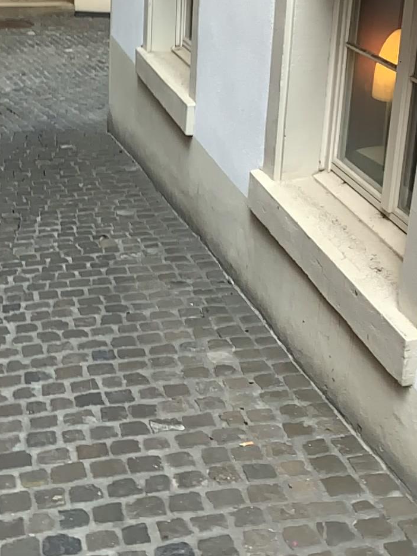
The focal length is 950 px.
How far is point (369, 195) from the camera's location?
3.30 meters

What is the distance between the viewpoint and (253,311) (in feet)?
12.3

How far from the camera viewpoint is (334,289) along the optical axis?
304 centimetres

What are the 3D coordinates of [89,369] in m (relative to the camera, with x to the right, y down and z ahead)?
(-0.41, 0.31, 3.29)

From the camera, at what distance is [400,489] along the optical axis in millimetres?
2646

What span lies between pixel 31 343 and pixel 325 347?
3.56 feet

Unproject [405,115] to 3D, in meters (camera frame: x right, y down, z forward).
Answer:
(0.66, -0.54, 3.15)

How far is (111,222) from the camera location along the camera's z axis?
474cm

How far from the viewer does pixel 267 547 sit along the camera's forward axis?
7.87ft

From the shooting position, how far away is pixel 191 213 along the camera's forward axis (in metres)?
4.68

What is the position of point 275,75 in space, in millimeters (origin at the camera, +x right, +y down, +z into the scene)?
(249, -736, 3406)

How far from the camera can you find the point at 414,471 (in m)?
2.60

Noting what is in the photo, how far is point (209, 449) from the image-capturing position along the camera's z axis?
282cm
